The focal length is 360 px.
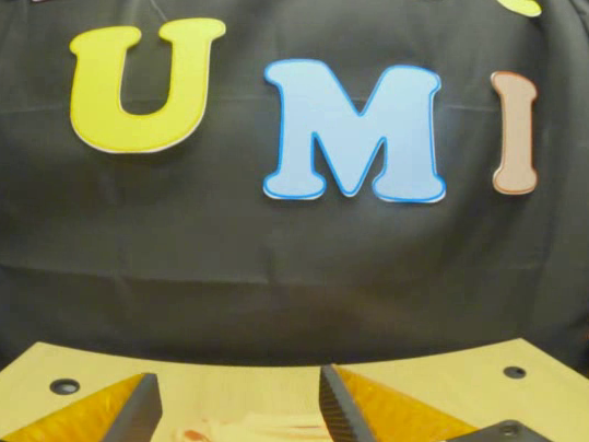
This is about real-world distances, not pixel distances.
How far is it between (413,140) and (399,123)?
0.054m

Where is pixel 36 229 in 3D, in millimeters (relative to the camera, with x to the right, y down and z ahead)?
(-565, 24, 620)

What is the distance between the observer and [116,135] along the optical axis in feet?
2.069

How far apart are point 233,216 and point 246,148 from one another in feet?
0.519

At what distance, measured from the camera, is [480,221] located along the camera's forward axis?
29.26 inches

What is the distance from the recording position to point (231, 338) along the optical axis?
0.711 metres

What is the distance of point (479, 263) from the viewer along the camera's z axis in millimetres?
755

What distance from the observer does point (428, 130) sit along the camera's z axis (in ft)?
2.422

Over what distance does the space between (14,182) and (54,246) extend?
0.199m

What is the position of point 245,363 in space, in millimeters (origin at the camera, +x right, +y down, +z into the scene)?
(-100, 364, 720)

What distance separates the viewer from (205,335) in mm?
703

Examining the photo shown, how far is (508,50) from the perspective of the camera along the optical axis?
67.2 cm

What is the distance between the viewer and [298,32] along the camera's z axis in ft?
2.242

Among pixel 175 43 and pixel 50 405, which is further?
pixel 175 43

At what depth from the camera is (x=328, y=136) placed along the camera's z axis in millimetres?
703

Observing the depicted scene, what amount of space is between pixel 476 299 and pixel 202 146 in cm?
75.3

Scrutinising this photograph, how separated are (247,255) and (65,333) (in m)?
0.488

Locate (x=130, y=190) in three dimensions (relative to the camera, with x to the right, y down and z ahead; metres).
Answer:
(-0.331, -0.070, 0.652)

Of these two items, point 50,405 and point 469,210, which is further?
point 469,210

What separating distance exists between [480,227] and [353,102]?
434 mm

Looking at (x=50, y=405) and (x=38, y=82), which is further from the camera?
(x=38, y=82)
